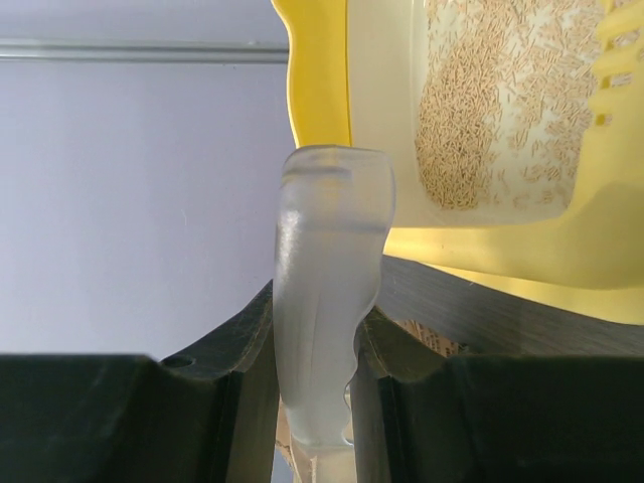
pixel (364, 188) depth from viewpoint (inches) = 3.7
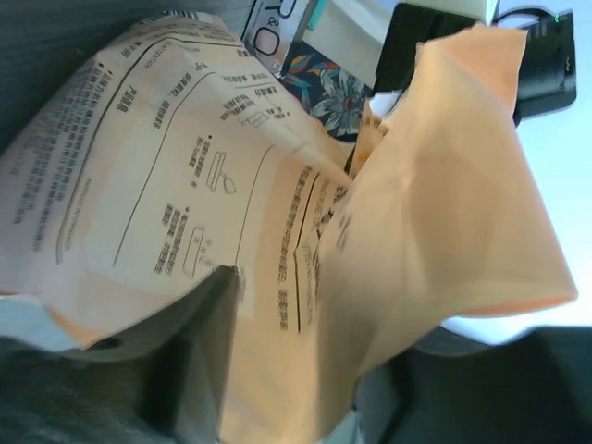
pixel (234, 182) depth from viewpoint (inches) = 7.6
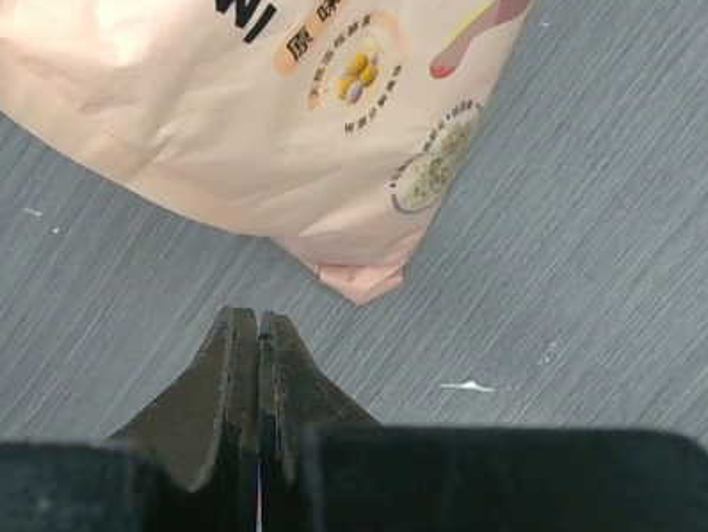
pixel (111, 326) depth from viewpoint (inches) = 14.1
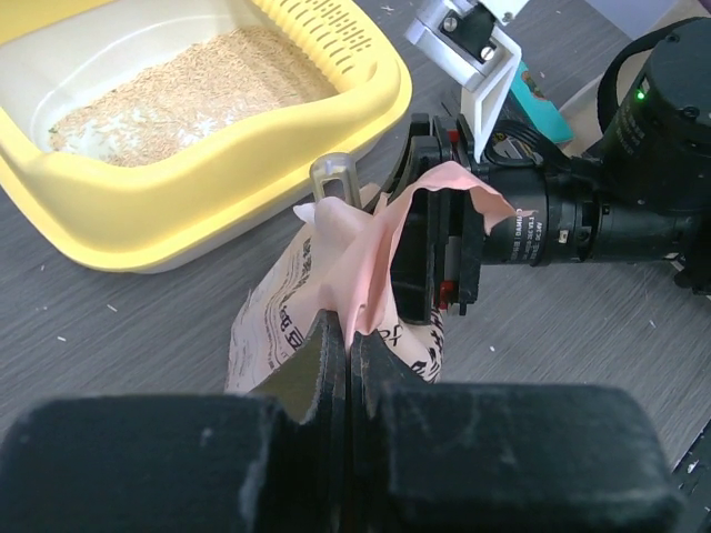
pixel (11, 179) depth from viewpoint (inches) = 12.8
